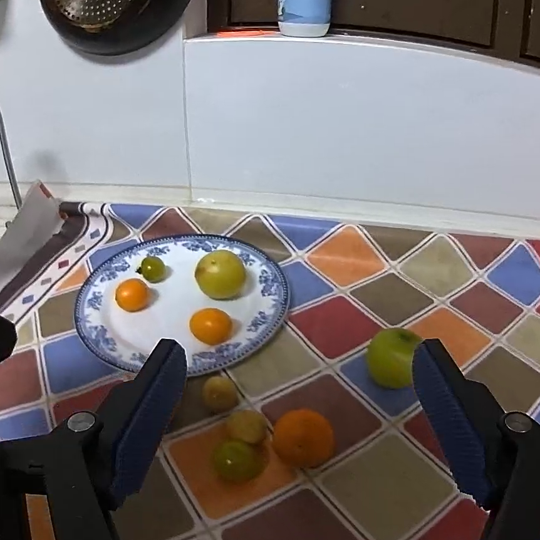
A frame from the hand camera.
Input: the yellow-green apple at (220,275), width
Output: Probably around 4.9 cm.
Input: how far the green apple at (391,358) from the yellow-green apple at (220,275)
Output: 17.3 cm
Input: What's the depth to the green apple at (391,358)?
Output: Somewhere near 27.4 cm.
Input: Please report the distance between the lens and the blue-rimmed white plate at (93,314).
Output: I'd estimate 33.3 cm.
